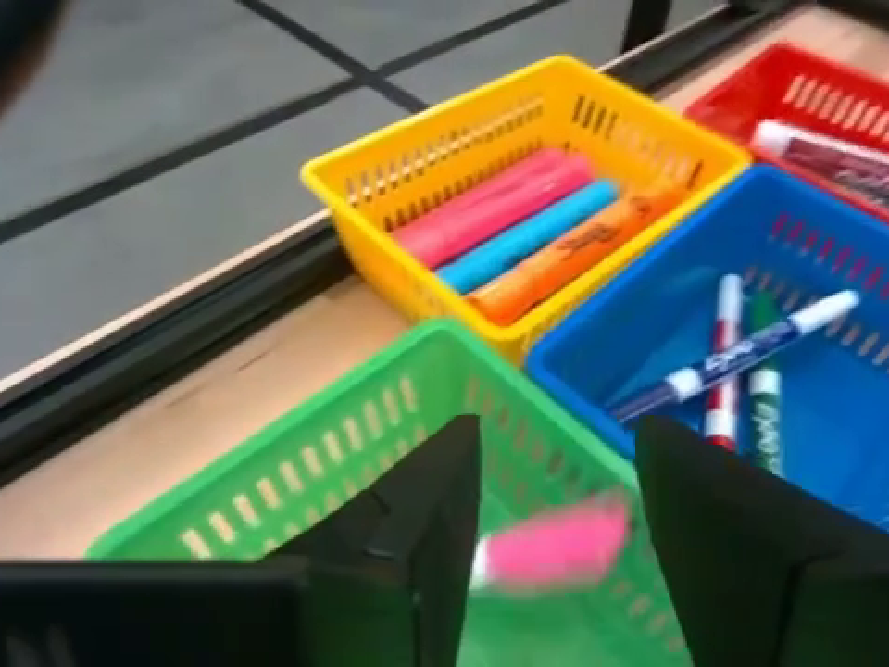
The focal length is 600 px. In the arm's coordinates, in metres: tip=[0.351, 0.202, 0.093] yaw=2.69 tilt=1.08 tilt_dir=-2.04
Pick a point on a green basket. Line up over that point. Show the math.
Green basket: pixel (293, 478)
Spot straight below the gripper: (540, 583)
Error right in the image ≈ -0.070 m
Error up in the image ≈ 0.025 m
Image right, in the arm's axes = (cos(yaw), sin(yaw)) = (cos(2.69), sin(2.69)) = (-0.900, 0.436)
Image up, in the arm's axes = (-sin(yaw), cos(yaw)) = (-0.436, -0.900)
Move = error right * image right + error up * image up = -0.070 * (-0.900, 0.436) + 0.025 * (-0.436, -0.900) = (0.052, -0.053) m
Target = tip + move = (0.351, 0.202) + (0.052, -0.053) = (0.403, 0.149) m
Distance to move = sqrt(0.052^2 + (-0.053)^2) = 0.074 m
Lined up before moving (within 0.02 m)? 0.074 >= 0.02, so no
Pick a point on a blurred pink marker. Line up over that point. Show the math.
Blurred pink marker: pixel (550, 547)
Spot straight below the gripper: (540, 583)
Error right in the image ≈ 0.002 m
Error up in the image ≈ 0.007 m
Image right, in the arm's axes = (cos(yaw), sin(yaw)) = (cos(2.69), sin(2.69)) = (-0.900, 0.436)
Image up, in the arm's axes = (-sin(yaw), cos(yaw)) = (-0.436, -0.900)
Move = error right * image right + error up * image up = 0.002 * (-0.900, 0.436) + 0.007 * (-0.436, -0.900) = (-0.005, -0.005) m
Target = tip + move = (0.351, 0.202) + (-0.005, -0.005) = (0.346, 0.197) m
Distance to move = sqrt((-0.005)^2 + (-0.005)^2) = 0.007 m
Lined up before moving (within 0.02 m)? 0.007 < 0.02, so yes
